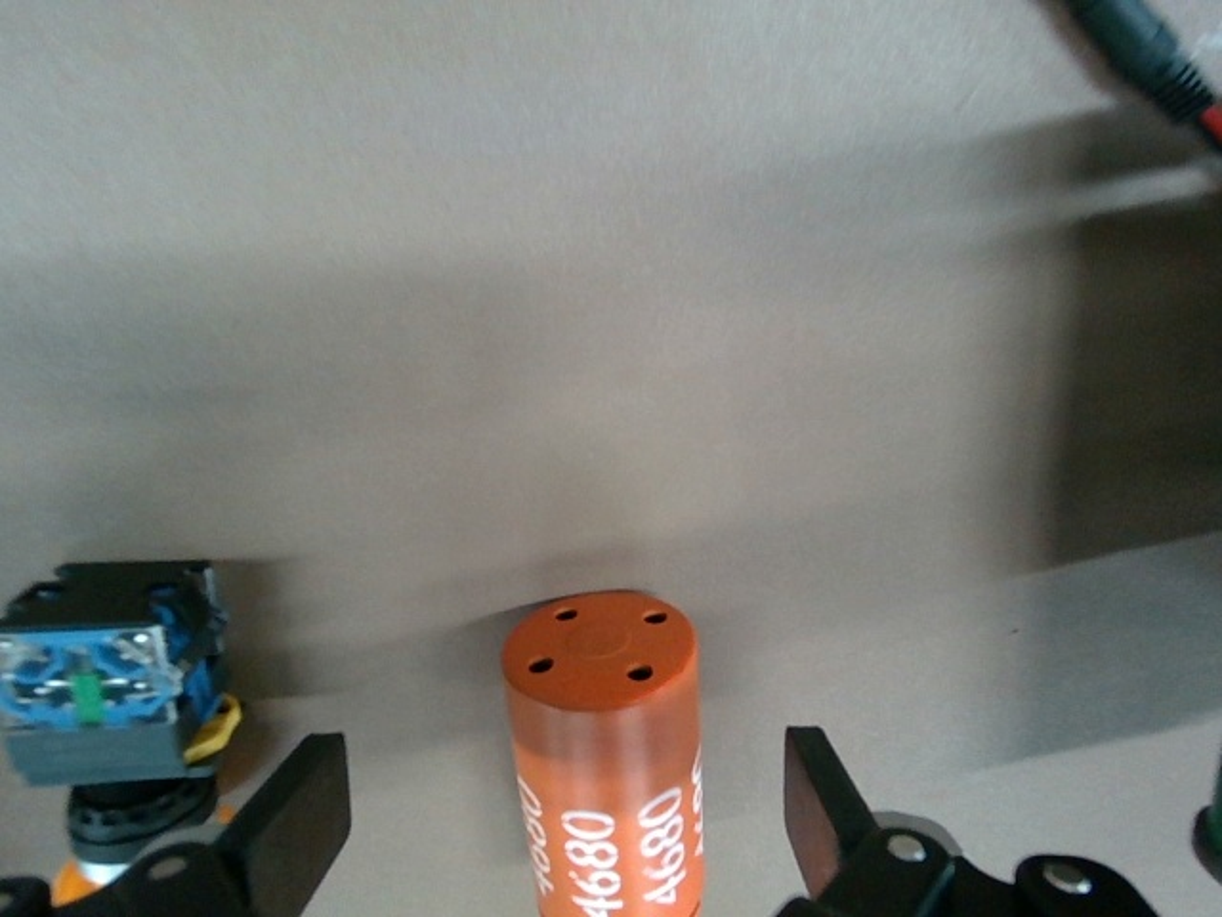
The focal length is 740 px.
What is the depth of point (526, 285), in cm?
15.8
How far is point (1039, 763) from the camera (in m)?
0.236
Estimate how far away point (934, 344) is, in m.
0.177
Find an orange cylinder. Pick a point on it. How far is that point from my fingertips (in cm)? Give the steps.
Where the fingertips would meet: at (570, 746), depth: about 16.4 cm
Orange cylinder: at (600, 667), depth: about 16.3 cm
Ahead = object depth - fingertip depth = 16.3 - 16.4 = -0.1 cm
Right of the fingertips: about 0.7 cm
Down from the fingertips: about -1.8 cm
Distance = sqrt(ahead^2 + right^2 + down^2) = sqrt((-0.1)^2 + 0.7^2 + (-1.8)^2) = 1.9 cm
